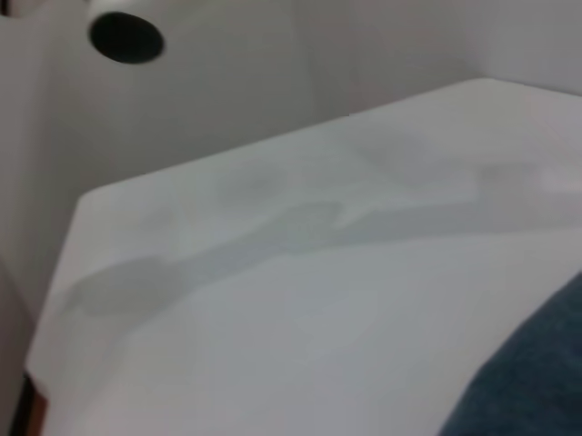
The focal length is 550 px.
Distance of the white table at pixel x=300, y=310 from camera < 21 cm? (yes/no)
No
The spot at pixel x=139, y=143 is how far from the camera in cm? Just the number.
117.3
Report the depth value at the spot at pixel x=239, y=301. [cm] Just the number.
37.8
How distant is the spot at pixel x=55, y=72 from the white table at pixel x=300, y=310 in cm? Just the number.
94.0
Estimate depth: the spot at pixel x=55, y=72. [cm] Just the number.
108.6
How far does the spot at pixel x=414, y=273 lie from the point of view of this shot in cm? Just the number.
35.8
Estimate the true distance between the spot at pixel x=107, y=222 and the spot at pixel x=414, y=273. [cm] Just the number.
35.6
